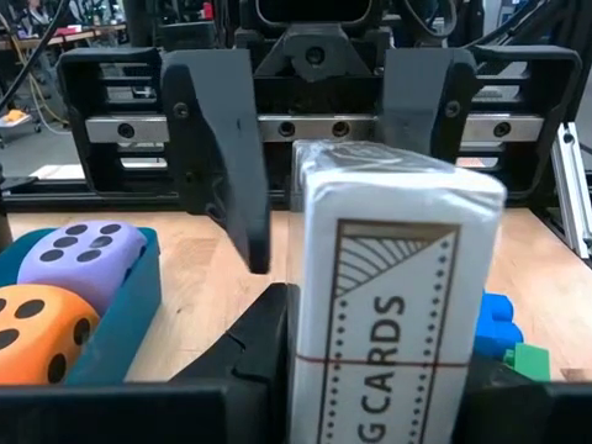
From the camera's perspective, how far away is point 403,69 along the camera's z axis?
5.07 inches

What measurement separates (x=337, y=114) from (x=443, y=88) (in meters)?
0.042

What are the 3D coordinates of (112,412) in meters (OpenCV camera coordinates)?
(-0.016, 0.017, 0.034)

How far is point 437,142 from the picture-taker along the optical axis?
0.137m

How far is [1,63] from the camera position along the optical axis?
3.623 metres

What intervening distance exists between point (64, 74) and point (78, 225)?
209 mm

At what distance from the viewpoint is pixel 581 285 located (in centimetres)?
37.4

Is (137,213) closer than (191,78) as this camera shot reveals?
No

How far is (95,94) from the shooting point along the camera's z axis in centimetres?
15.4

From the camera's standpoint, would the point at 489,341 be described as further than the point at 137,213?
No

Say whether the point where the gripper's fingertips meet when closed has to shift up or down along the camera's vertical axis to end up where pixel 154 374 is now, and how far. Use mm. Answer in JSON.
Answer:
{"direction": "down", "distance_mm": 93}

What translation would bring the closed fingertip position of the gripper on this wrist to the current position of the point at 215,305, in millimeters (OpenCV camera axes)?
(-78, 55, 249)

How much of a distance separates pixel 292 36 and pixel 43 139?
12.788 feet

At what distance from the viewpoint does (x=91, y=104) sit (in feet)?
0.503

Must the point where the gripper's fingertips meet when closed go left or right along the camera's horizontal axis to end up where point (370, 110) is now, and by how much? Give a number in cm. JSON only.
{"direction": "right", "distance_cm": 2.4}

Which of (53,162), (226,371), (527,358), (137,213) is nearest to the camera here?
(226,371)

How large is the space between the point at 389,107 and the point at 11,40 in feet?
14.621

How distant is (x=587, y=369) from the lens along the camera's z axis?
0.955ft

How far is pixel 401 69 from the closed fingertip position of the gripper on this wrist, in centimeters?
7.7

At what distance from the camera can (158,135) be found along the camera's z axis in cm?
15.1

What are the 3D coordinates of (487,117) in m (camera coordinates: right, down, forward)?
(0.072, -0.039, 0.153)

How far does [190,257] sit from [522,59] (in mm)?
358

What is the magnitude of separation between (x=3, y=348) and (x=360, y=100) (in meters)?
0.221

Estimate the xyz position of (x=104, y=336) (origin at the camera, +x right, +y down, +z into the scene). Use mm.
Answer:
(-123, 73, 248)

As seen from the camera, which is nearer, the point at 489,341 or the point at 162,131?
the point at 162,131

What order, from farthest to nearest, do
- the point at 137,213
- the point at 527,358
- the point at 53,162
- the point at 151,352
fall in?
the point at 53,162
the point at 137,213
the point at 151,352
the point at 527,358

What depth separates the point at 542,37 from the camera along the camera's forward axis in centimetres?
42.7
